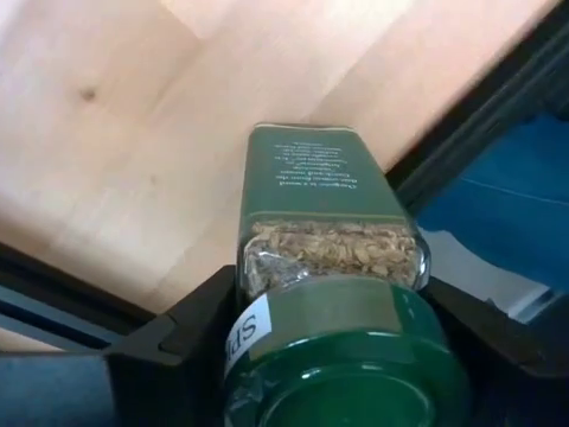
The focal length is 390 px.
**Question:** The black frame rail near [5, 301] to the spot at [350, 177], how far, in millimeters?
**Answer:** 136 millimeters

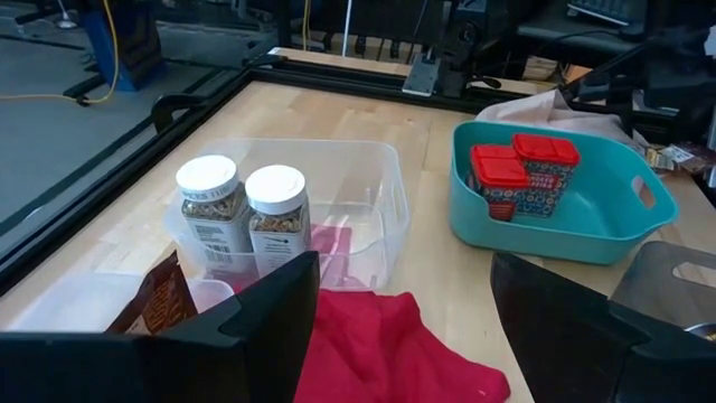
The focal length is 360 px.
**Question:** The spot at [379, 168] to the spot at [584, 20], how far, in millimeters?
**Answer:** 819 millimeters

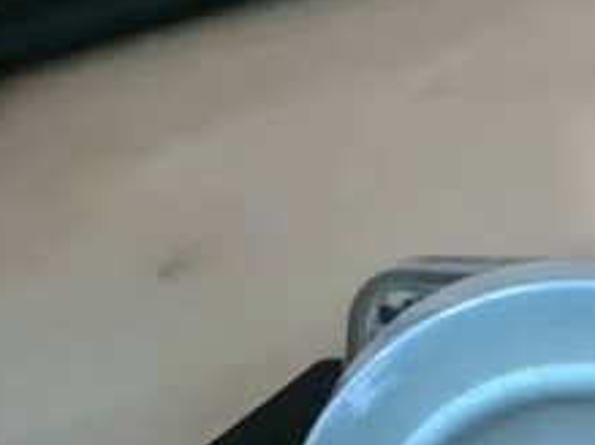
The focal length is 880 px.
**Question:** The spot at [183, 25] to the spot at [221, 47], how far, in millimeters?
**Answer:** 13 millimeters

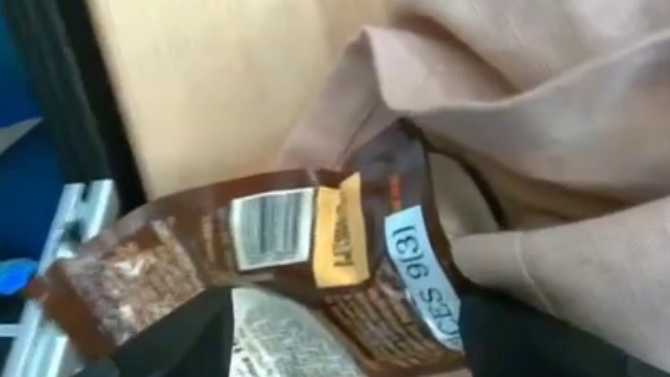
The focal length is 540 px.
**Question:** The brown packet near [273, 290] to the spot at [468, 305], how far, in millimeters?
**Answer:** 54 millimeters

